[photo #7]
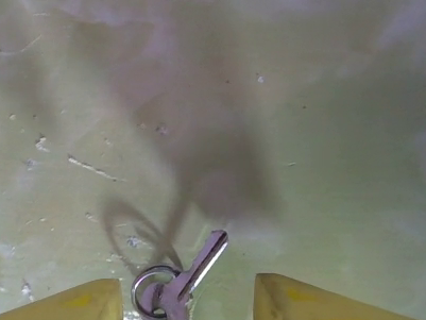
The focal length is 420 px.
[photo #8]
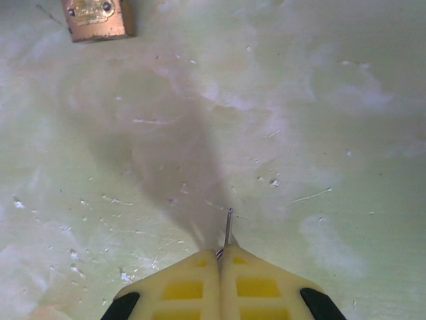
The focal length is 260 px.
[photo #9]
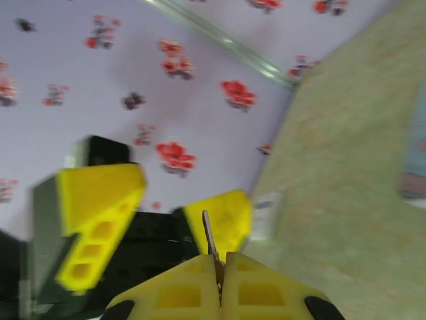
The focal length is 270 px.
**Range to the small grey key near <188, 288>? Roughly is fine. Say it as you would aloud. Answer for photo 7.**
Eleven centimetres.

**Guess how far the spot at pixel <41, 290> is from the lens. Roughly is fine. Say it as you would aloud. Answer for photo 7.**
Twelve centimetres.

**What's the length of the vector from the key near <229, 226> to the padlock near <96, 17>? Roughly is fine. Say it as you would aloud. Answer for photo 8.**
Eleven centimetres.

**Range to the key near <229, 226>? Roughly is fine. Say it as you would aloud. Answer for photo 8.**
Ten centimetres.

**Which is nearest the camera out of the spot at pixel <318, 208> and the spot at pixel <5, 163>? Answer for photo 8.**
The spot at pixel <318, 208>.

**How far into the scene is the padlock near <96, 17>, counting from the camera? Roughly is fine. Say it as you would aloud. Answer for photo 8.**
Eleven centimetres.

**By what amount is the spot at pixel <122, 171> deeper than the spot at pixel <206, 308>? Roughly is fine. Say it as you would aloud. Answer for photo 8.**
Six centimetres.

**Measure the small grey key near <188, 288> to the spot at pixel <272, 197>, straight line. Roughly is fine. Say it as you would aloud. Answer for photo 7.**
Three centimetres.

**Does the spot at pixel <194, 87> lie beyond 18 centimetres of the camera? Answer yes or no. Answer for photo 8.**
No.

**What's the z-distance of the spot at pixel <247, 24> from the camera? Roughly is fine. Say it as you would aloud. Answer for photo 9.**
Seventy-five centimetres.

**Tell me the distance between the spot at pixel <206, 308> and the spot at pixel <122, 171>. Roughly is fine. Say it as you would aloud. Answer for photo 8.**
Eight centimetres.

